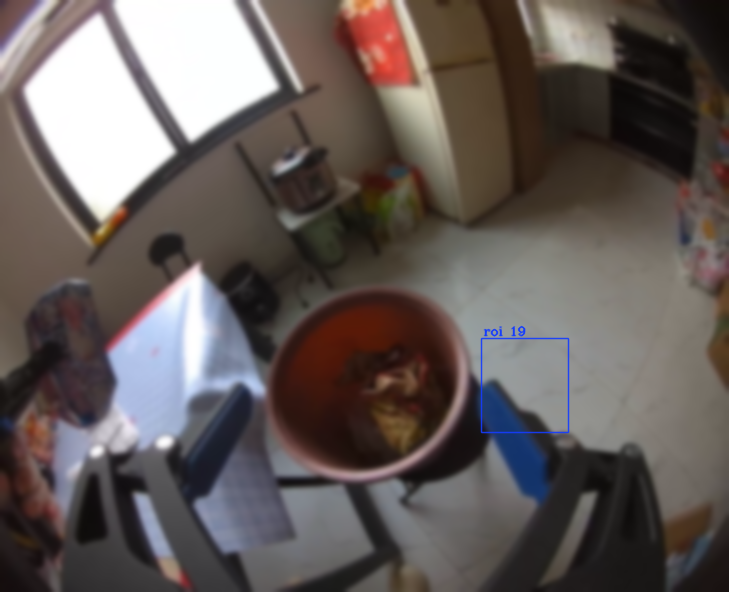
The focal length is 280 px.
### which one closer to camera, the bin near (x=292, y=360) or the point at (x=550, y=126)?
The bin near (x=292, y=360)

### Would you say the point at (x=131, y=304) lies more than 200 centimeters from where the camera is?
No

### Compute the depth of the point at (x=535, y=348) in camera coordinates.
About 92.6 centimeters

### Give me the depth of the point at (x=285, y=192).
About 115.2 centimeters

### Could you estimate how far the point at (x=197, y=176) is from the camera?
About 114.9 centimeters

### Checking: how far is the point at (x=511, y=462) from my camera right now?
About 7.4 centimeters

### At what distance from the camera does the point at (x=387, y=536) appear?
About 66.7 centimeters

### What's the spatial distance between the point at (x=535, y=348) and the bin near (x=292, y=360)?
About 93.8 centimeters

